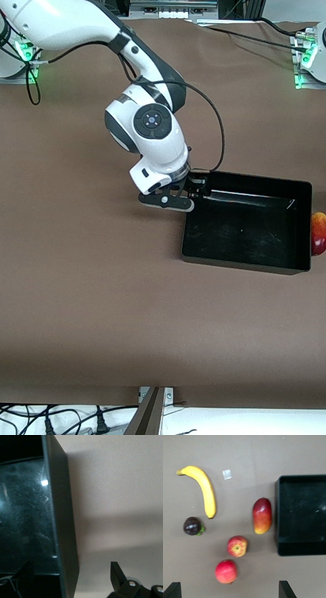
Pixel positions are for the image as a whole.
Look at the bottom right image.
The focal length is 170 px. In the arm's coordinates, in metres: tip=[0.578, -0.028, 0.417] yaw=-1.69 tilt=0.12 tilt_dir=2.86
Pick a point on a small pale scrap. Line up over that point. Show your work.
Small pale scrap: pixel (227, 474)
Going straight down, the gripper lands at: (240, 515)
Error right in the picture ≈ -0.042 m
Error up in the picture ≈ 0.140 m
Picture right, in the arm's axes = (cos(yaw), sin(yaw)) = (cos(-1.69), sin(-1.69)) = (-0.119, -0.993)
Picture up, in the arm's axes = (-sin(yaw), cos(yaw)) = (0.993, -0.119)
Move = error right · picture right + error up · picture up = -0.042 · (-0.119, -0.993) + 0.140 · (0.993, -0.119) = (0.144, 0.025) m
New position = tip + move = (0.578, -0.028) + (0.144, 0.025) = (0.722, -0.003) m
Length of the move = √(0.144² + 0.025²) = 0.146 m
Lined up before moving (within 0.02 m)? 0.146 ≥ 0.02, so no
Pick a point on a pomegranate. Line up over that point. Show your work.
Pomegranate: pixel (226, 572)
Going straight down, the gripper lands at: (240, 515)
Error right in the picture ≈ -0.050 m
Error up in the picture ≈ -0.185 m
Picture right, in the arm's axes = (cos(yaw), sin(yaw)) = (cos(-1.69), sin(-1.69)) = (-0.119, -0.993)
Picture up, in the arm's axes = (-sin(yaw), cos(yaw)) = (0.993, -0.119)
Move = error right · picture right + error up · picture up = -0.050 · (-0.119, -0.993) + (-0.185) · (0.993, -0.119) = (-0.178, 0.072) m
New position = tip + move = (0.578, -0.028) + (-0.178, 0.072) = (0.400, 0.044) m
Length of the move = √((-0.178)² + 0.072²) = 0.192 m
Lined up before moving (within 0.02 m)? 0.192 ≥ 0.02, so no
